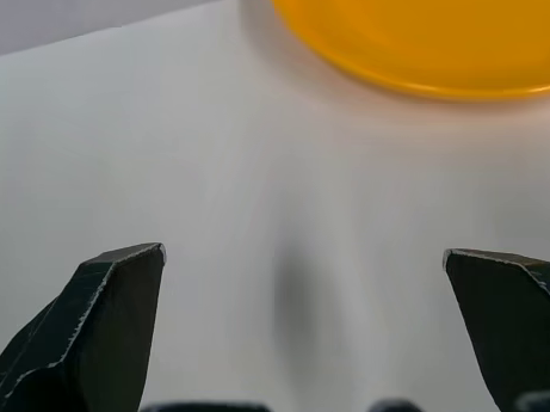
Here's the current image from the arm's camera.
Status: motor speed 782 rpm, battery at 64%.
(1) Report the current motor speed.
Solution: 782 rpm
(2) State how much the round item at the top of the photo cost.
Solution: I can't tell its price from a photo.
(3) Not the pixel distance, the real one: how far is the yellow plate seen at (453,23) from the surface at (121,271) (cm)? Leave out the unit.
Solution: 21.1
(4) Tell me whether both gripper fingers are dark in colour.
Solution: Yes, both are dark.
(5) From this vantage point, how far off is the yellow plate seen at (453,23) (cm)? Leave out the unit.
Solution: 22.8
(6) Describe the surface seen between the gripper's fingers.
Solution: A plain, pale grey-white surface.
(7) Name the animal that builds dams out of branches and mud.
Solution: The beaver.
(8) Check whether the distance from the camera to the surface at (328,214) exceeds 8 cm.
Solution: yes
